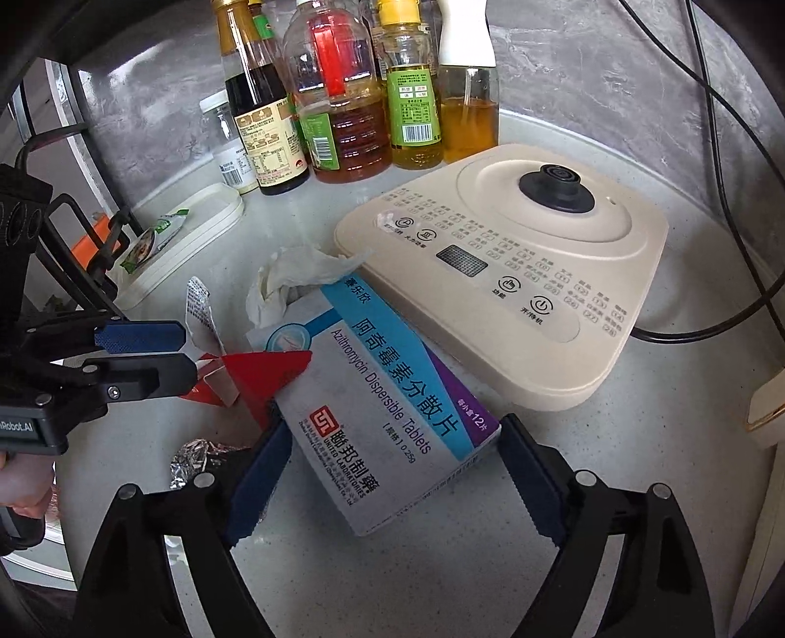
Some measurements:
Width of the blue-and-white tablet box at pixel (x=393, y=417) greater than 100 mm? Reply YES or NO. NO.
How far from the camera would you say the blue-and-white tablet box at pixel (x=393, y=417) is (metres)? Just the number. 0.104
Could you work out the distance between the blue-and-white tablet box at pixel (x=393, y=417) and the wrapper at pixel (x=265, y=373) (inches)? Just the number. 2.1
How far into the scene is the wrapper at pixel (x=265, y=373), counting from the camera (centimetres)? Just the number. 11.3
